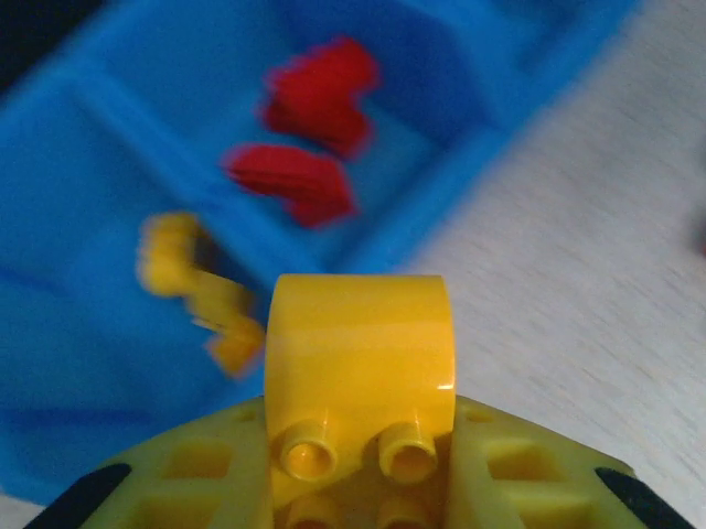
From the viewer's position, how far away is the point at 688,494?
21.5 cm

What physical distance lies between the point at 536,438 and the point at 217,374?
25.9cm

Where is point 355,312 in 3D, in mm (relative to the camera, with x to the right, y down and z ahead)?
(0, 8, 74)

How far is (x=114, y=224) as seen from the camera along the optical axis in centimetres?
35.4

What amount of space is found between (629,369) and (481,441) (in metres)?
0.219

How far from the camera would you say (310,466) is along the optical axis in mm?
63

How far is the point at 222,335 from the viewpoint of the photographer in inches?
11.12

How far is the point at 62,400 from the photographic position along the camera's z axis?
235mm

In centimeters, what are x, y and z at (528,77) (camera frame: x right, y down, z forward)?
(10.3, -10.9, 25.0)

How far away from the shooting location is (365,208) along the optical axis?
308mm

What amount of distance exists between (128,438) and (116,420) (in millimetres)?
14

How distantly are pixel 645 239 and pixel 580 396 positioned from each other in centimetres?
10.5

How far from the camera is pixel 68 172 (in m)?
0.307

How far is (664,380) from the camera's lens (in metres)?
0.233

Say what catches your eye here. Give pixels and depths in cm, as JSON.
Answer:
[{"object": "blue plastic tray", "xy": [99, 77], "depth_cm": 25.8}]

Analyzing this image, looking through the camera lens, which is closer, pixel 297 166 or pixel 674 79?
pixel 297 166

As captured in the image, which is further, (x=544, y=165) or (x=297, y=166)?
(x=544, y=165)

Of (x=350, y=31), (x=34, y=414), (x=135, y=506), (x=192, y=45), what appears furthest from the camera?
(x=192, y=45)
